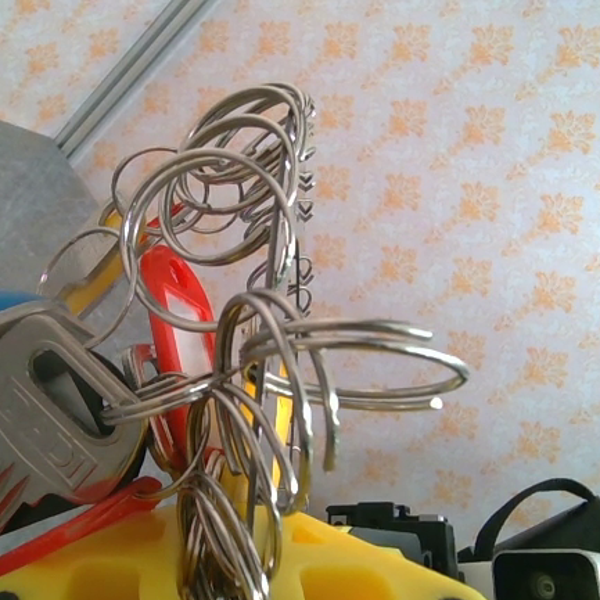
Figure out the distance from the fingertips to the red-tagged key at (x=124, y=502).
20 mm.
